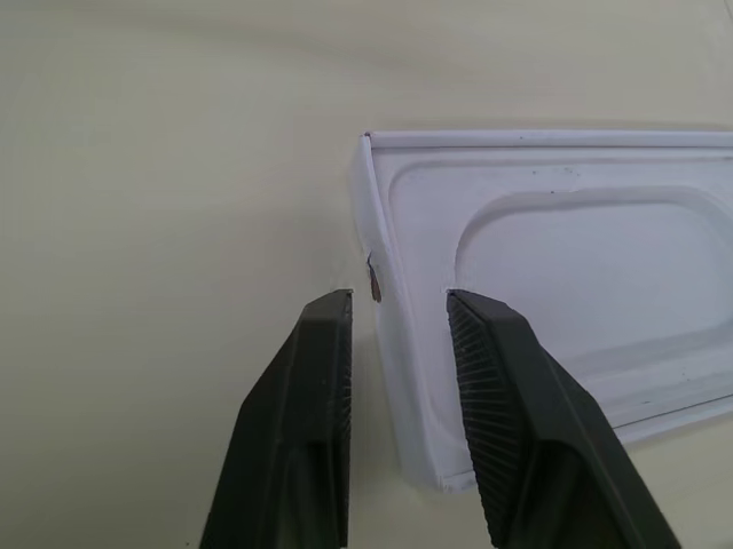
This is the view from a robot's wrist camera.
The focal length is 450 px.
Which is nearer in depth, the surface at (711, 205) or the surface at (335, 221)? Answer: The surface at (335, 221).
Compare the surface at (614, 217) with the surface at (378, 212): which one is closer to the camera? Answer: The surface at (378, 212).
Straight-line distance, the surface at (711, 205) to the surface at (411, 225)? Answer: Approximately 11.5cm.
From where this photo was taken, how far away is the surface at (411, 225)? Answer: Approximately 11.3cm.
